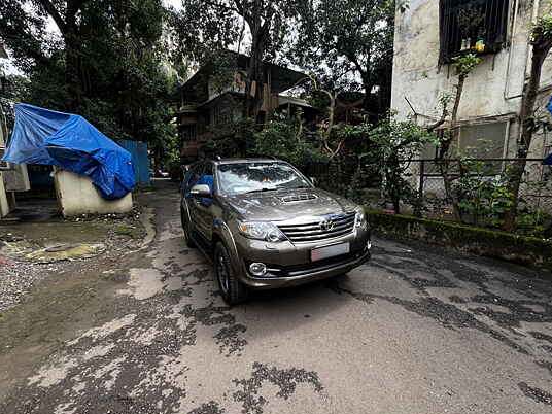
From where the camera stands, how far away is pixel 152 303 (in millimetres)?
3403

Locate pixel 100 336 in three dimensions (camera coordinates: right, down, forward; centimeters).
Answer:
(-173, 128, 276)

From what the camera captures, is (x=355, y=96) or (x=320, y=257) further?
(x=355, y=96)

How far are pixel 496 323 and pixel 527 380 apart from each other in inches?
31.9

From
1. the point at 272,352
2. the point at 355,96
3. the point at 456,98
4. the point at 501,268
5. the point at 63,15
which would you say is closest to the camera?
the point at 272,352

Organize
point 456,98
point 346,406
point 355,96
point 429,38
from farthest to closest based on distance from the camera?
point 355,96 → point 429,38 → point 456,98 → point 346,406

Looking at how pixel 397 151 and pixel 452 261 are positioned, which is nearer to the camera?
pixel 452 261

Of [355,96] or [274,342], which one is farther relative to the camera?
[355,96]

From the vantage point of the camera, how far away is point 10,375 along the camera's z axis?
89.4 inches

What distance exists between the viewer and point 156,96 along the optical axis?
15046 millimetres

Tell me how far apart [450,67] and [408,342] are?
25.2 ft

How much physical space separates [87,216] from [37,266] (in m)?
3.65

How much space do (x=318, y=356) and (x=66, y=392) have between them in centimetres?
193

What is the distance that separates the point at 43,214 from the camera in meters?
8.55

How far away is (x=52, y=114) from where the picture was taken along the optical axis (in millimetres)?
7940

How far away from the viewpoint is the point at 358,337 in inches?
101

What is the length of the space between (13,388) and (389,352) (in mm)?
2973

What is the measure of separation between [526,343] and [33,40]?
17.4 metres

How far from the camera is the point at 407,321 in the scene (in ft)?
9.23

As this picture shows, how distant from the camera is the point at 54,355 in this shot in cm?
250

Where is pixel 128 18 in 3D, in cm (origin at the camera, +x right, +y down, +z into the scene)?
(-617, -788, 1206)

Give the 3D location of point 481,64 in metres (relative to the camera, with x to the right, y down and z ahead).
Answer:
(5.02, -3.48, 6.92)

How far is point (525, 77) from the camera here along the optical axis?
20.5 ft
